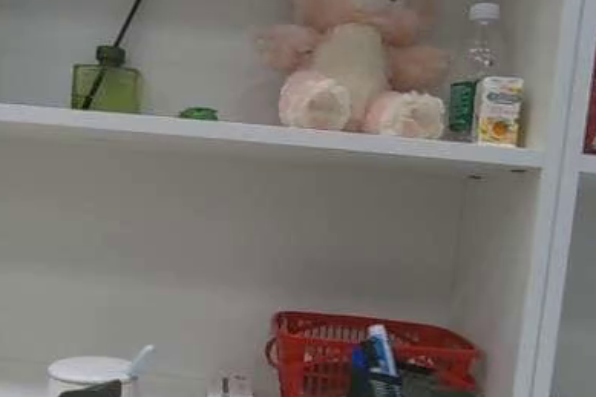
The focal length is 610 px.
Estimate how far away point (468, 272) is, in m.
0.795
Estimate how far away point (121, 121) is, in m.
0.613
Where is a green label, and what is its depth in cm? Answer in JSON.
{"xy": [463, 91], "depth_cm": 70.1}
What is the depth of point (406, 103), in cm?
64.8
